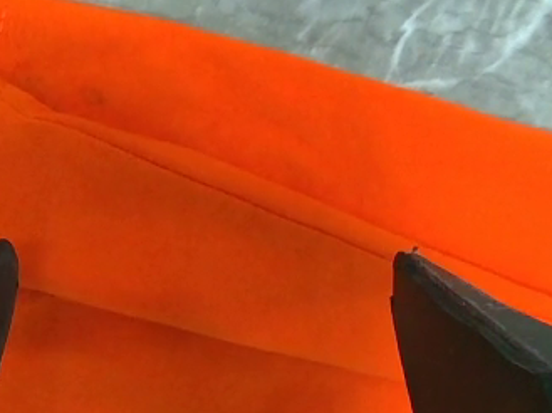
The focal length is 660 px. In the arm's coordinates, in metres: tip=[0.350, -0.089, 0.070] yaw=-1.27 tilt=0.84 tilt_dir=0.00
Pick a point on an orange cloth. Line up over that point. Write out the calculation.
Orange cloth: pixel (205, 197)
Spot straight below the gripper: (158, 231)
Error right in the image ~ 0.013 m
Error up in the image ~ 0.009 m
Image right, in the arm's axes = (cos(yaw), sin(yaw)) = (cos(-1.27), sin(-1.27)) = (0.296, -0.955)
Image up, in the arm's axes = (-sin(yaw), cos(yaw)) = (0.955, 0.296)
Move = error right * image right + error up * image up = 0.013 * (0.296, -0.955) + 0.009 * (0.955, 0.296) = (0.012, -0.010) m
Goal = tip + move = (0.350, -0.089) + (0.012, -0.010) = (0.362, -0.099) m
Distance to move = sqrt(0.012**2 + (-0.010)**2) = 0.016 m
Lined up before moving (within 0.02 m)? 0.016 < 0.02, so yes
